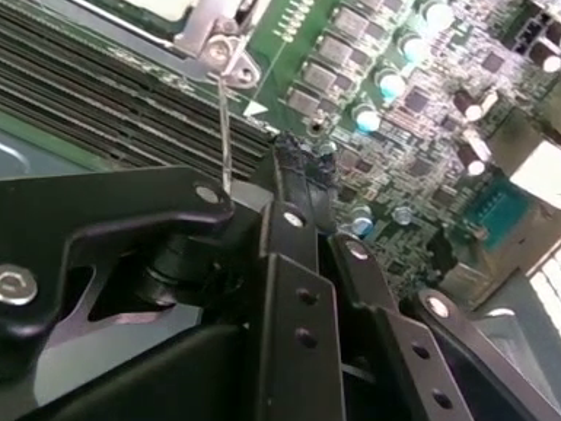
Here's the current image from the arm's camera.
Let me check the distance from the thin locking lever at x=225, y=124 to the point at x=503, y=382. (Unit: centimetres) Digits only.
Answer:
13.3
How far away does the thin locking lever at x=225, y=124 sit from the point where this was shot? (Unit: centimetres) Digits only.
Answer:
20.6
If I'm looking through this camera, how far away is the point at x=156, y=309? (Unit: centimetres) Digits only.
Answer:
10.8
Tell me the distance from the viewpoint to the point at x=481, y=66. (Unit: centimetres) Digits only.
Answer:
20.3
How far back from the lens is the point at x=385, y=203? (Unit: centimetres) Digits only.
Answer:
23.2
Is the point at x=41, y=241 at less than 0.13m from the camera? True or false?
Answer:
true
